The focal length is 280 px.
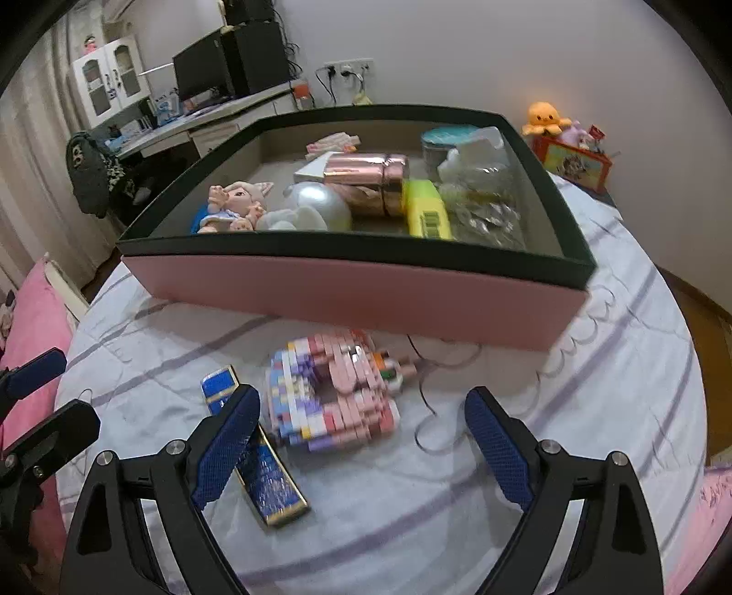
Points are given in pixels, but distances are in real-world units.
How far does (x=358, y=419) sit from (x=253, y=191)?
0.558 ft

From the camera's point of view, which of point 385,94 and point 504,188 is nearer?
point 504,188

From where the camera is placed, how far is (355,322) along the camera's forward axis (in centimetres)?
14.0

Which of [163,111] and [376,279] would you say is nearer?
[376,279]

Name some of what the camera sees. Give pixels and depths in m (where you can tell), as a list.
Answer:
- pink box [348,293]: 0.122 m
- thin cord [430,412]
- doll [236,206]: 0.171 m
- white dome [319,205]
- rose-gold bottle [371,176]: 0.154 m

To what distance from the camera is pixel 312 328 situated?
0.147 m

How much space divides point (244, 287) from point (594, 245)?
24.7cm

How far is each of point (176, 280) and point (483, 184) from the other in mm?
216

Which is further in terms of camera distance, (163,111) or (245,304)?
(163,111)

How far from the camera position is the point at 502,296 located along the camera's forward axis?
101 mm

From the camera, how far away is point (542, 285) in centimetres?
9.0

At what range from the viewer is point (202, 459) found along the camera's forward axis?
2.50 inches

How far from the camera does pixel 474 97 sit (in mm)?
864

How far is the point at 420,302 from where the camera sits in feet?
0.379

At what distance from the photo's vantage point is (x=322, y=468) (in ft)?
0.341

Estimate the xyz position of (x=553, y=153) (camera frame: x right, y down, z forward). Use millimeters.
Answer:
(727, -604, 743)

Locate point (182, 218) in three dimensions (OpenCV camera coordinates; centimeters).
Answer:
(-15.4, -8.3, 20.0)

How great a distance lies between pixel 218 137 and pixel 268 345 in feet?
3.815
